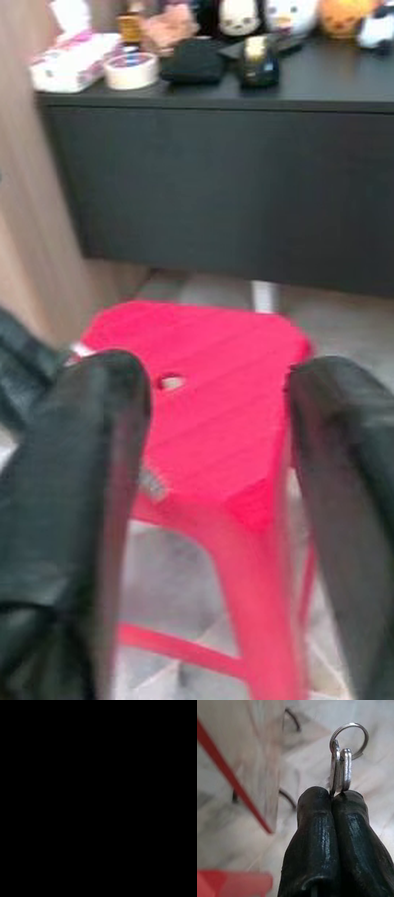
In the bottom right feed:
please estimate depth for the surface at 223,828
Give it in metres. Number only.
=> 0.898
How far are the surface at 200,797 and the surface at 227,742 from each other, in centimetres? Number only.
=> 77.2
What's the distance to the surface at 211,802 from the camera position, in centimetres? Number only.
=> 94.9
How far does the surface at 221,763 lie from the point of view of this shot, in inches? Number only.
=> 10.3
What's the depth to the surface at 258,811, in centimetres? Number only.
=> 40.6
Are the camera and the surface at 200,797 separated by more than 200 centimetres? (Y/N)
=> N
